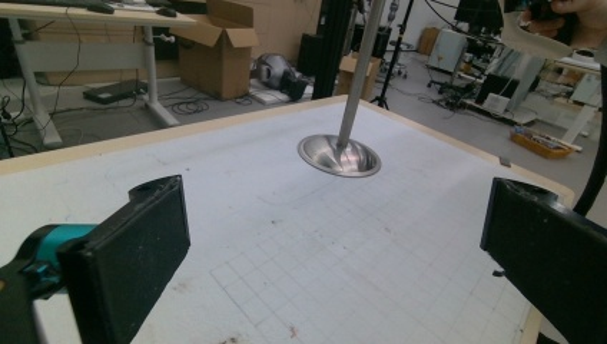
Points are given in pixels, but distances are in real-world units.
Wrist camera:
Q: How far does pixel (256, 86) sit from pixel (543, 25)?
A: ~8.1ft
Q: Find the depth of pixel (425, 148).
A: ~2.1ft
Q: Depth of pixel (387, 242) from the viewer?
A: ~1.2ft
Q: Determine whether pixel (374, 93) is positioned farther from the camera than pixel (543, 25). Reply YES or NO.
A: YES
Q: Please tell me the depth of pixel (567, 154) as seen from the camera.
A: ~8.9ft
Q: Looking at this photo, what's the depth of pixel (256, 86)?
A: ~9.1ft
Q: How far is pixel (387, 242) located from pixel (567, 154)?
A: ~10.6ft
